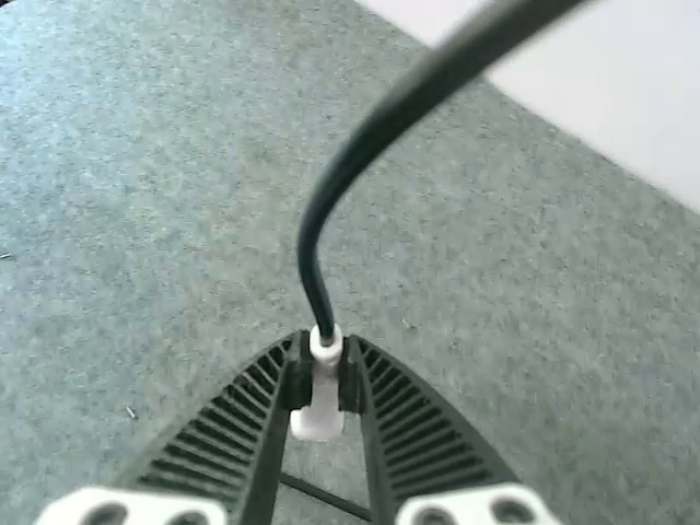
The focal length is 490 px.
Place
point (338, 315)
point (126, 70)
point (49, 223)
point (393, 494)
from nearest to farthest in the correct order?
point (393, 494) → point (338, 315) → point (49, 223) → point (126, 70)

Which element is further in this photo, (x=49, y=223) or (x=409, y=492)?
(x=49, y=223)

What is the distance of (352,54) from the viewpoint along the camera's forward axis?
450mm

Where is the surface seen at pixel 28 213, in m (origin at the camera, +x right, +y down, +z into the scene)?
(-0.244, -0.036, 0.363)

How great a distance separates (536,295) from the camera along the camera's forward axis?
13.60 inches

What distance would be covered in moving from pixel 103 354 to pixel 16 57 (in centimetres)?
30.3

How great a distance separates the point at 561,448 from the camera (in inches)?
11.80

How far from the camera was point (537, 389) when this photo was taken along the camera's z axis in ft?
1.03

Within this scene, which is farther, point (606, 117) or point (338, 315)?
point (606, 117)

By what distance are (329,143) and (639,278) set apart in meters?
0.25

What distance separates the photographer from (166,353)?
319mm

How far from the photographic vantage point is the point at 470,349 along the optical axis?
1.071 feet

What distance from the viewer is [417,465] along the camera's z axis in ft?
0.27

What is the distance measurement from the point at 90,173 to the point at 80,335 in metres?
0.13

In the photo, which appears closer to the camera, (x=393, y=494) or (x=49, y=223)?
(x=393, y=494)

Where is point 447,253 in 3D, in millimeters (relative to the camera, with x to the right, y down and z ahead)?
(63, -7, 359)

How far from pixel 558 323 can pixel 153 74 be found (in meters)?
0.39

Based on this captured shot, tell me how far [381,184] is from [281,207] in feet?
0.26

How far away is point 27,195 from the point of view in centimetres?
37.0

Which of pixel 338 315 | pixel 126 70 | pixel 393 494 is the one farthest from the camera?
pixel 126 70

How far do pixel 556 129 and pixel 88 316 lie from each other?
0.39 m

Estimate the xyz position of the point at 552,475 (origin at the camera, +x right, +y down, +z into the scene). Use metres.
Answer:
(0.113, 0.125, 0.293)

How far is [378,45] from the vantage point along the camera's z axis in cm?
45.6
